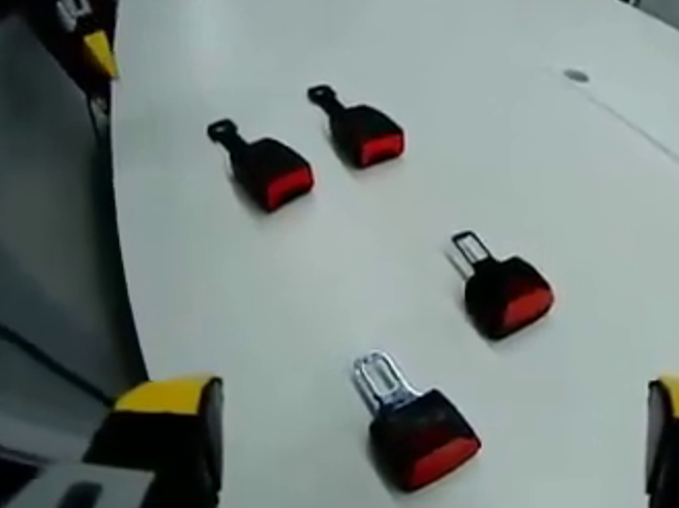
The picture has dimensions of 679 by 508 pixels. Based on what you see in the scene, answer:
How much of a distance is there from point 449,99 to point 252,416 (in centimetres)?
39.6

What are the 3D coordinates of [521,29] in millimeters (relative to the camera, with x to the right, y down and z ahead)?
(304, -381, 624)

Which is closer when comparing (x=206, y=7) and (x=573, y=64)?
(x=573, y=64)

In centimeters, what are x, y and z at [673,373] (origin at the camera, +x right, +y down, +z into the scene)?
(23.7, 9.9, 24.3)

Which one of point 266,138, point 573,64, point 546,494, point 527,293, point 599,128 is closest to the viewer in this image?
point 546,494

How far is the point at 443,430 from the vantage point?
0.708ft

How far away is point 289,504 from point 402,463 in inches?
2.77

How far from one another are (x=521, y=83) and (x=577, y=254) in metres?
0.292

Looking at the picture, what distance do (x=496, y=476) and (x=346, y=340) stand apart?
12.9cm

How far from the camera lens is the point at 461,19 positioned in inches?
25.30

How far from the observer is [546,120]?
1.454ft

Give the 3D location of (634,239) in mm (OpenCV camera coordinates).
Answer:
(261, -5, 324)

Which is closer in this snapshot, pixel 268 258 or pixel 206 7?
pixel 268 258

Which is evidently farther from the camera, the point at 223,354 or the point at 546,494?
the point at 223,354

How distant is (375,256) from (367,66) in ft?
1.012

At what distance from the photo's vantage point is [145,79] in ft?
1.724

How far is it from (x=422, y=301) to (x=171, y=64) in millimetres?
489

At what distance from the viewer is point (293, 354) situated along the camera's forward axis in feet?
0.916

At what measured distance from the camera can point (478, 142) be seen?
414 millimetres

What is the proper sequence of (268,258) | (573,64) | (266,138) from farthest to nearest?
(573,64) > (266,138) > (268,258)

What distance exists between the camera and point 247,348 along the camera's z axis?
28.3 centimetres

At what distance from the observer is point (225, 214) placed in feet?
1.180

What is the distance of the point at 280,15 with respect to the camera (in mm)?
653
